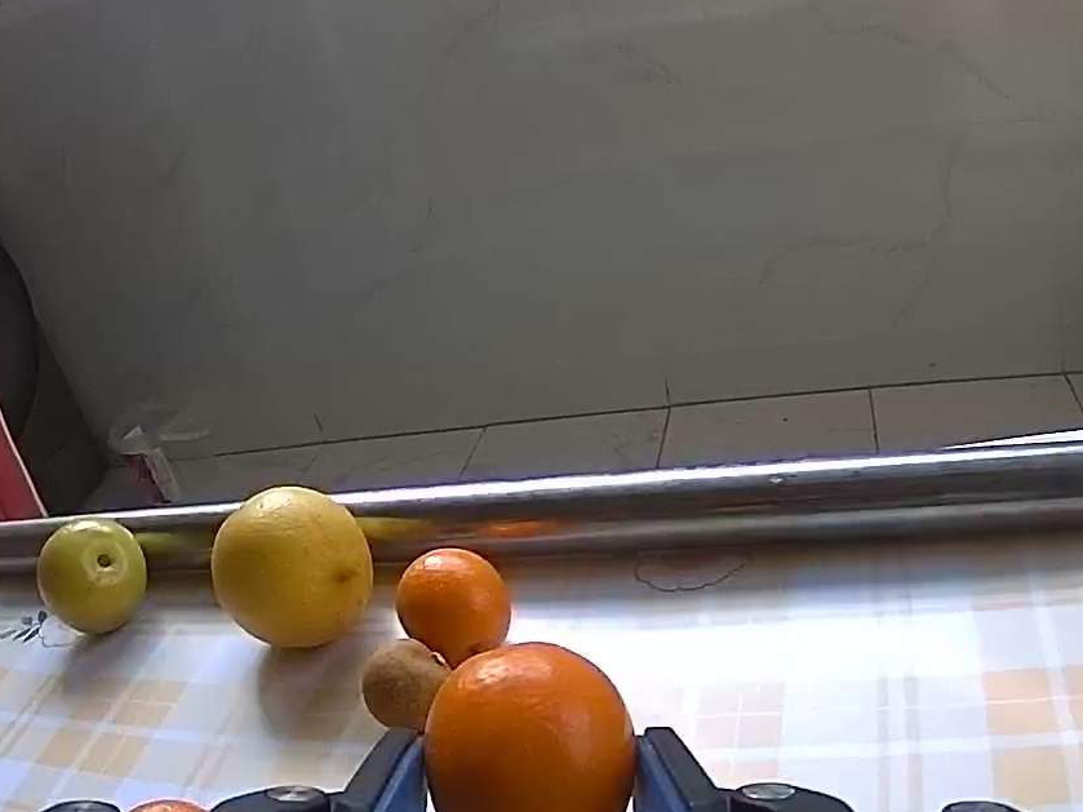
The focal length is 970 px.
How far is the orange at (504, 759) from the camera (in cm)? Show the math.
Actual size ≈ 3.0 cm
Endpoints: (425, 762), (633, 756)
Apparent size = √((633 − 425)² + (762 − 756)²) = 208 px
Distance from the camera = focal length × actual size / apparent size = 970 × 3.0 / 208 = 14.0 cm
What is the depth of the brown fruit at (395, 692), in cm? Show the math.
Actual size ≈ 2.6 cm
Endpoints: (381, 722), (419, 643)
Apparent size = √((419 − 381)² + (722 − 643)²) = 88 px
Distance from the camera = focal length × actual size / apparent size = 970 × 2.6 / 88 = 28.7 cm
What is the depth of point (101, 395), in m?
1.68
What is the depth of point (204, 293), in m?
1.50
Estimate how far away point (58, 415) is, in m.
1.62
